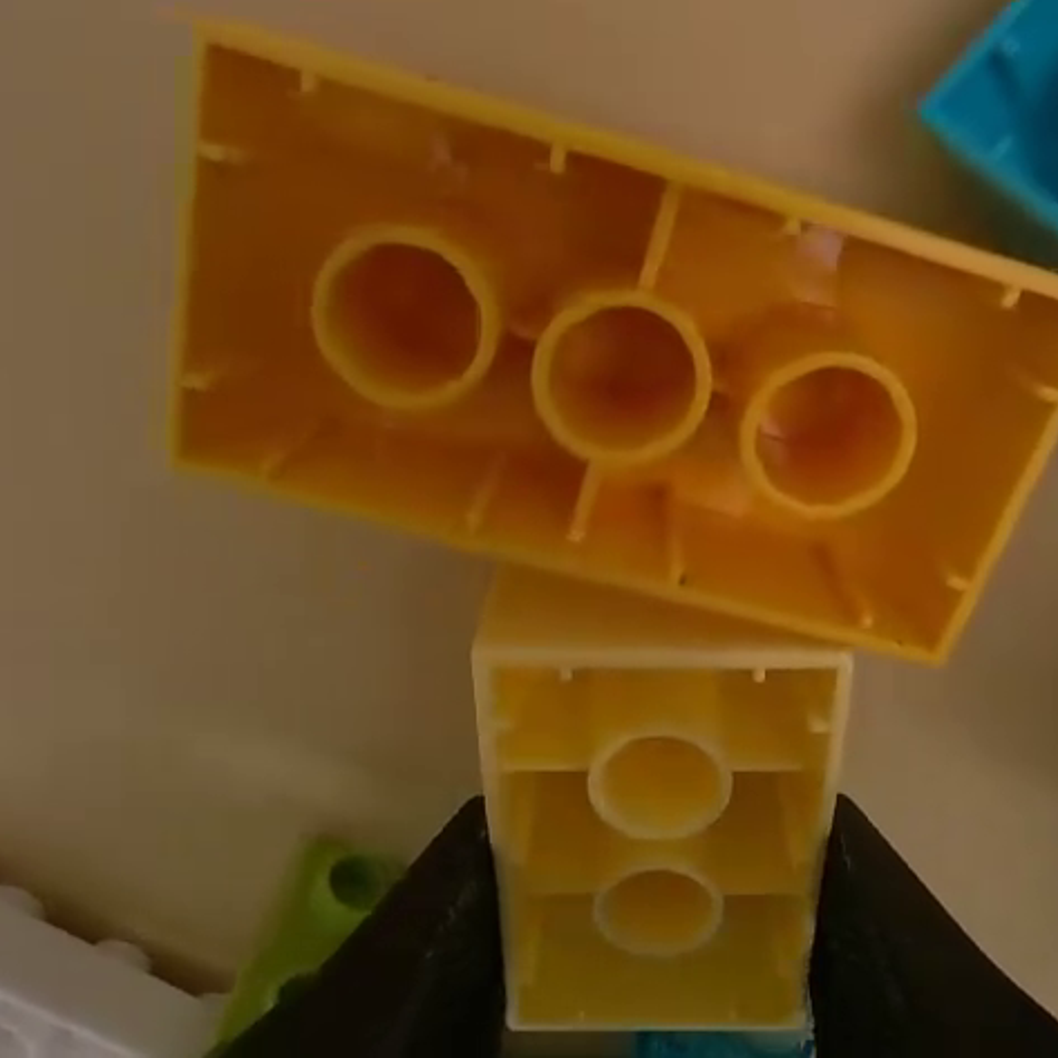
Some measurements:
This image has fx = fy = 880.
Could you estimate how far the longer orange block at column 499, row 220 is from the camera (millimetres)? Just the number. 67
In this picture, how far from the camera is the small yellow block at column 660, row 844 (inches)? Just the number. 3.3
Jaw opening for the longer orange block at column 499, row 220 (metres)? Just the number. 0.032
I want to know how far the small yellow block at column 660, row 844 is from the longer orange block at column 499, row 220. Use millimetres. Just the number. 58
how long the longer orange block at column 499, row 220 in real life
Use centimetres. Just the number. 6.4
